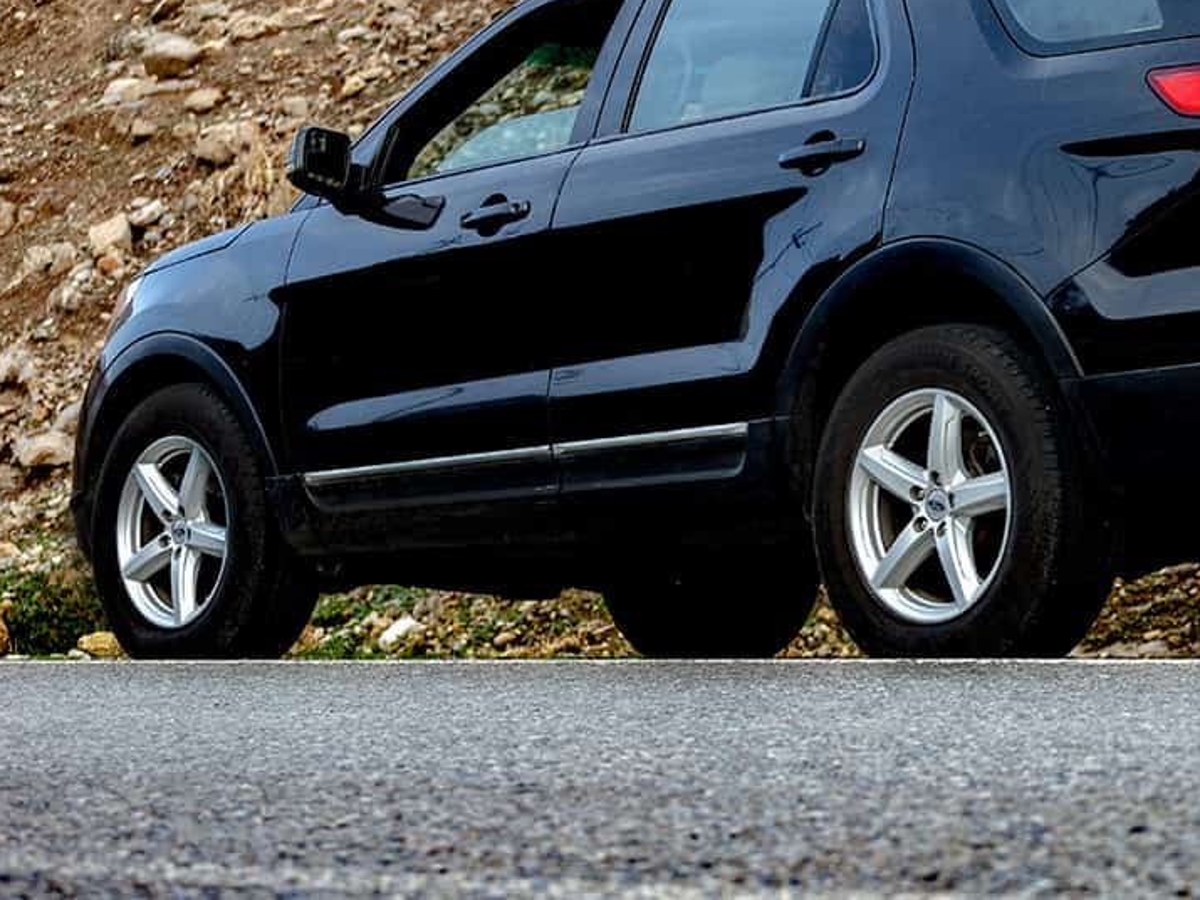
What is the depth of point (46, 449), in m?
14.633
